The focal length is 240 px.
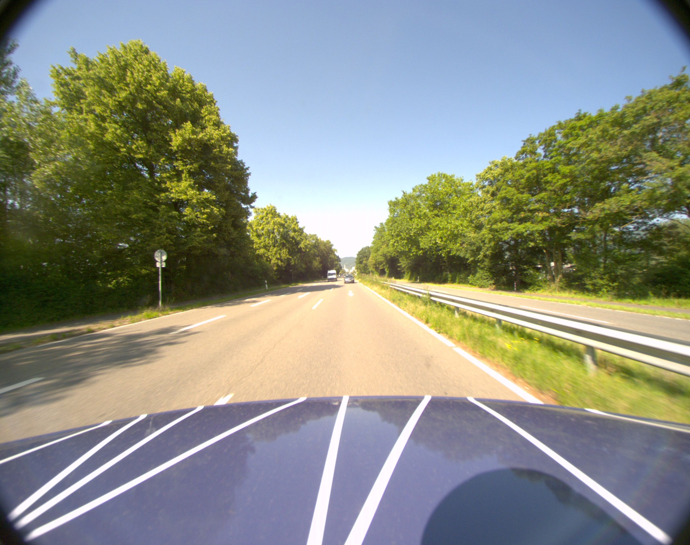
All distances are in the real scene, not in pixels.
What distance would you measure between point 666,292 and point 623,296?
6747mm

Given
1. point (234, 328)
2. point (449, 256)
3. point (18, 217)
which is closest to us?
point (234, 328)

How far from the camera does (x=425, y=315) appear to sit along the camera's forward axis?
7.86 metres

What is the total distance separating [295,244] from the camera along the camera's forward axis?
147 ft

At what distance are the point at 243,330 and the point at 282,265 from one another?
3989 cm

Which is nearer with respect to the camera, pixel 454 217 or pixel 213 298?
pixel 213 298

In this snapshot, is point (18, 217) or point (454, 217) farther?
point (454, 217)

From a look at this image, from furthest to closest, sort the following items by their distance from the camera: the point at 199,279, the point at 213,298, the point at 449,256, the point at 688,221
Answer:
the point at 449,256
the point at 199,279
the point at 213,298
the point at 688,221

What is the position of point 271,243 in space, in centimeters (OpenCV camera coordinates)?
(-1283, -546, 4134)

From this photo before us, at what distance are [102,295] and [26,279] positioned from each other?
3384mm

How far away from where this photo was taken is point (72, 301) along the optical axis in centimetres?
1126

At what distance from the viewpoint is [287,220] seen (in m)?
44.6

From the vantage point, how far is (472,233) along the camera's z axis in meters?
30.4

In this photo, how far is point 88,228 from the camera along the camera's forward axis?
11.6 m

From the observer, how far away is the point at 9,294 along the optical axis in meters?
9.53

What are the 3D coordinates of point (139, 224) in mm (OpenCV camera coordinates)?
(-11274, -2752, 13229)

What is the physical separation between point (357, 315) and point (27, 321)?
13.4 metres

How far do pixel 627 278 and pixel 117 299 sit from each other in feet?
97.4

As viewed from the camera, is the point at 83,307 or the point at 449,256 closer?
the point at 83,307

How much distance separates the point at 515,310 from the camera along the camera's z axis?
11.2 metres

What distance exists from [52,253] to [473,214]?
34999 millimetres

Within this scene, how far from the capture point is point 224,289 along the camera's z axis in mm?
25428

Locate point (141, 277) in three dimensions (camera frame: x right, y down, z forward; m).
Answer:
(-15.18, 0.19, 17.97)
